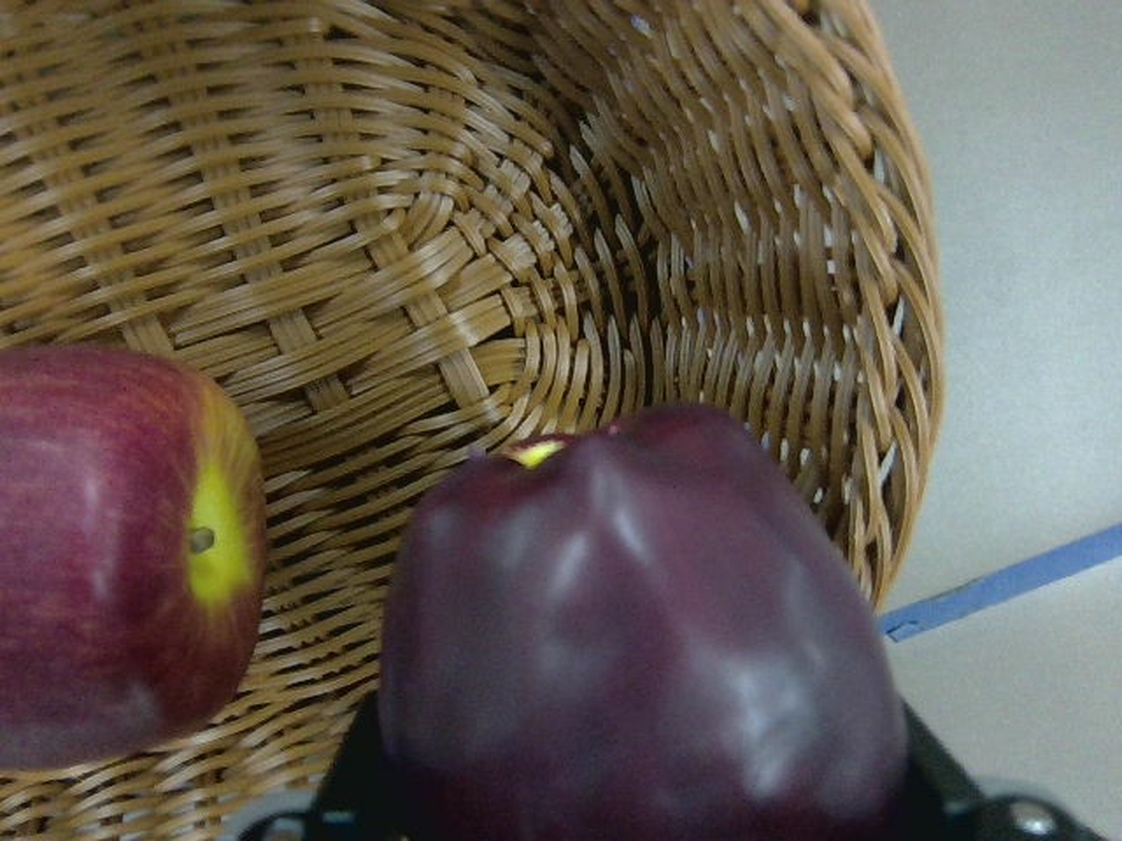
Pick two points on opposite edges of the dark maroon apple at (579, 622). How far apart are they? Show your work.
True span ≈ 7.7 cm
Edge pixels: (384, 622), (873, 622)
Span in the image = 873 - 384 = 489 px
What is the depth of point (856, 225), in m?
0.145
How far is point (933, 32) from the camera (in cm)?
20.5
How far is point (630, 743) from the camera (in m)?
0.109
